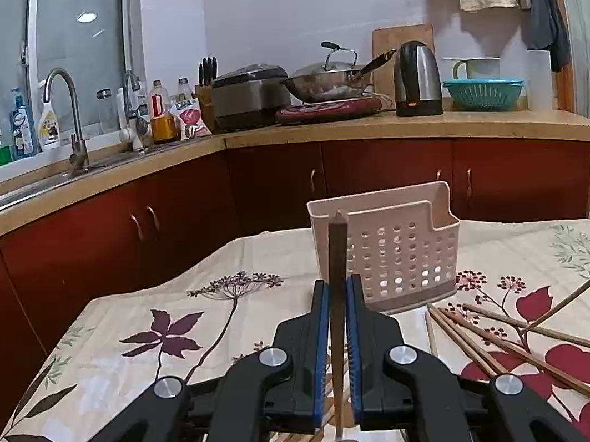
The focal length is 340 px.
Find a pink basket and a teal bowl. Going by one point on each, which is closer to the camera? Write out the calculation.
Pink basket: pixel (403, 230), depth ≈ 38.7 cm
Teal bowl: pixel (479, 95), depth ≈ 98.1 cm
Depths: 38.7 < 98.1
Closer: pink basket
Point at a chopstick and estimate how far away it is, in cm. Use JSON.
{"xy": [467, 305], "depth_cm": 40.4}
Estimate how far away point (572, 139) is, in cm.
64.9
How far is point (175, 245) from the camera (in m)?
0.89
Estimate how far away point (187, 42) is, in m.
1.52
